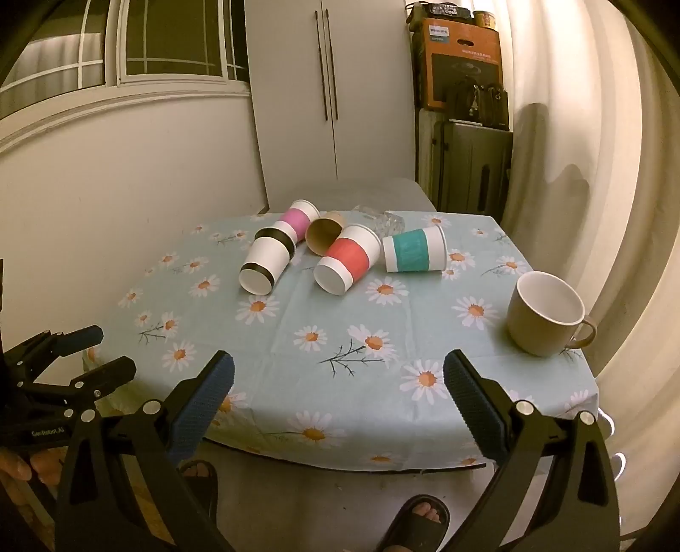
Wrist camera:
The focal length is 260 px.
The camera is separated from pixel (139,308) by 37.6 cm.
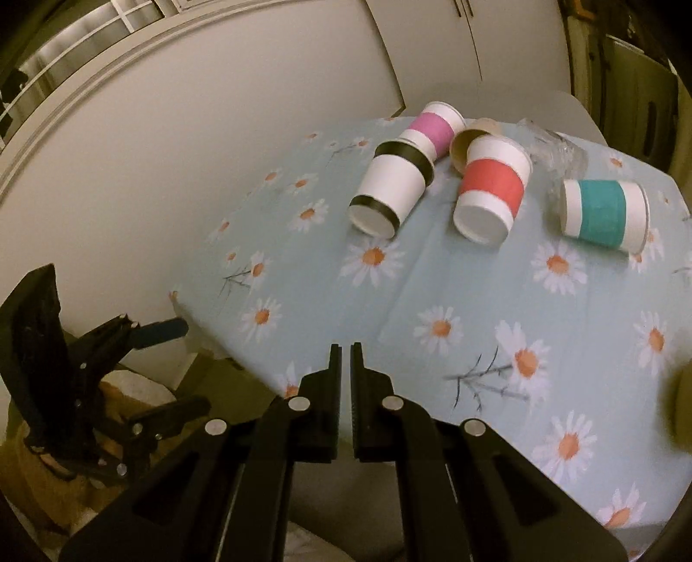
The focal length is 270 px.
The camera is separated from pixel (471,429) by 6.5 cm.
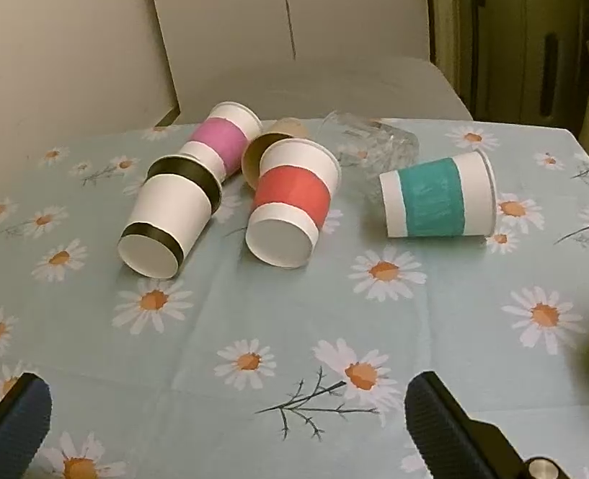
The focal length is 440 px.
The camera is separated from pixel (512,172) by 44.5 cm.
